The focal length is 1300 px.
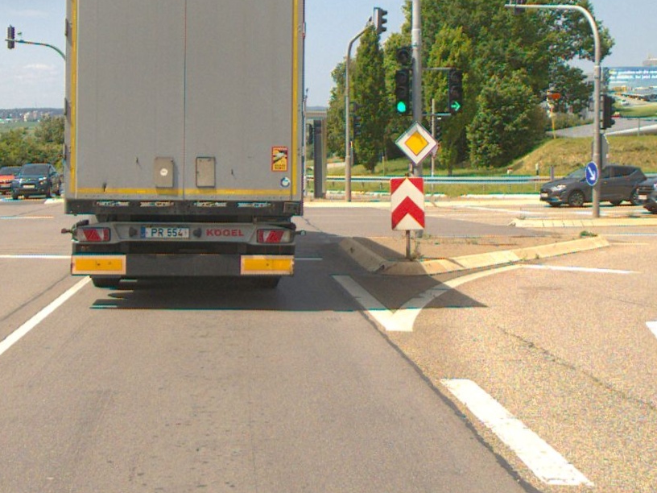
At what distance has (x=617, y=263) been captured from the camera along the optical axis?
22.0 metres

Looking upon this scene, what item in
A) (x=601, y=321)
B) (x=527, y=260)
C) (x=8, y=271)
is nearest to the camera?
(x=601, y=321)

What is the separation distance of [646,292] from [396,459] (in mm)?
10701

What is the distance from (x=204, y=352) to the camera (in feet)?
34.8

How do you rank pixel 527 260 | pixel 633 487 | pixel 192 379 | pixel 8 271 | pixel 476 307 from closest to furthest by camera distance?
pixel 633 487, pixel 192 379, pixel 476 307, pixel 8 271, pixel 527 260

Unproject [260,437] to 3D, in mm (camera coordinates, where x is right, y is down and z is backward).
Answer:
(-384, 1019, -7360)

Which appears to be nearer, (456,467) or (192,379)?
(456,467)

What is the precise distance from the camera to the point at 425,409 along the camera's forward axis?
27.1 ft

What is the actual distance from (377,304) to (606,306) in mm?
2718

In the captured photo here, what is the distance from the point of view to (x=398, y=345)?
444 inches

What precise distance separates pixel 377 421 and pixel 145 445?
4.90 ft

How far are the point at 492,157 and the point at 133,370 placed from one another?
6796cm

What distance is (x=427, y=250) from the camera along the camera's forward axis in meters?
21.5

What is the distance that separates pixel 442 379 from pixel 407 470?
119 inches

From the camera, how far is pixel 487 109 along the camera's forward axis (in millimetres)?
74930

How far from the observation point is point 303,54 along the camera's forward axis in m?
13.4

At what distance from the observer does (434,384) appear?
30.9 ft

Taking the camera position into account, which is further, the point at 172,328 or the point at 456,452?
the point at 172,328

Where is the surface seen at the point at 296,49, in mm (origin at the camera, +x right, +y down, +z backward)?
(-319, -1906, -13131)

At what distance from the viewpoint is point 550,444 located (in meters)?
7.46

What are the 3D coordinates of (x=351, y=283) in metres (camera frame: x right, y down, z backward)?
(0.30, 0.47, -17.39)

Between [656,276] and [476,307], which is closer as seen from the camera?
[476,307]

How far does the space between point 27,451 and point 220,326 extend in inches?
220
